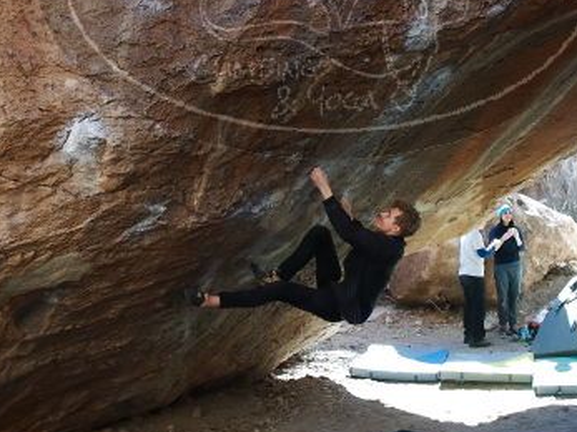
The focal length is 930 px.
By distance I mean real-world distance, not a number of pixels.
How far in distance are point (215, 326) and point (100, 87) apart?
2237 mm

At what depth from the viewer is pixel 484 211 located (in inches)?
266

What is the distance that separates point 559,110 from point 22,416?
3.31m

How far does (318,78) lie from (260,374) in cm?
346

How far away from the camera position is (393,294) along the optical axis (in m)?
11.9

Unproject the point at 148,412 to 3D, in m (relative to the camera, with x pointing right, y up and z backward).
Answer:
(-0.83, -1.17, -5.66)

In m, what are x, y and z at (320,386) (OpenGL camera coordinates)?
(0.23, -1.22, -6.78)

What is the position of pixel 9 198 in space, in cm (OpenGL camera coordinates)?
(-103, 7, -347)

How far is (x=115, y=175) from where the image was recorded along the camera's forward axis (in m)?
3.50

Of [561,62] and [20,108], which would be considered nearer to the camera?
[20,108]

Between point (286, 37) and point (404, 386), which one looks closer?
point (286, 37)

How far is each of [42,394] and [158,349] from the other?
619 millimetres

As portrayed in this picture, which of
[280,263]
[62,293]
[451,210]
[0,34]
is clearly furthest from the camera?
[451,210]

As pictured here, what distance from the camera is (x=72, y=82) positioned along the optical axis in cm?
330

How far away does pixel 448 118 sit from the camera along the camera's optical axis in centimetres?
447

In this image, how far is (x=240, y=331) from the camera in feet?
18.7

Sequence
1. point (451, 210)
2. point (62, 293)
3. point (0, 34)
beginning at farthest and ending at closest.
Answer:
1. point (451, 210)
2. point (62, 293)
3. point (0, 34)

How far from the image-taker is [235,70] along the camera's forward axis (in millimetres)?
3463

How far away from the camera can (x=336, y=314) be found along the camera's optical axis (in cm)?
447

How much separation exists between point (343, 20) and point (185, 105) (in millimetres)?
690

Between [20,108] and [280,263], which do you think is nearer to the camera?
[20,108]

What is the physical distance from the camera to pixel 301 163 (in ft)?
13.4

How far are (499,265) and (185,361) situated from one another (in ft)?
17.9
